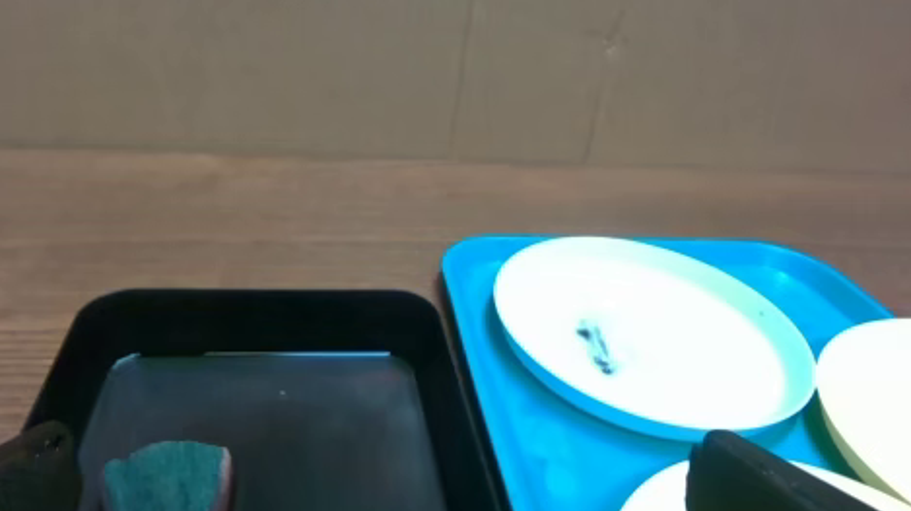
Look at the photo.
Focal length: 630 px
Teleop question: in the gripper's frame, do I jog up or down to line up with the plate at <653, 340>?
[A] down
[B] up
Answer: [A] down
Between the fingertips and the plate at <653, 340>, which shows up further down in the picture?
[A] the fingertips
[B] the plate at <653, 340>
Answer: [A] the fingertips
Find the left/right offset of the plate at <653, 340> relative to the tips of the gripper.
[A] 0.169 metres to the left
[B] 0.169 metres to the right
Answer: [B] 0.169 metres to the right
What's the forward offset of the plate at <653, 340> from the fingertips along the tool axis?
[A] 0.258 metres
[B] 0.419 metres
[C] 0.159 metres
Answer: [A] 0.258 metres
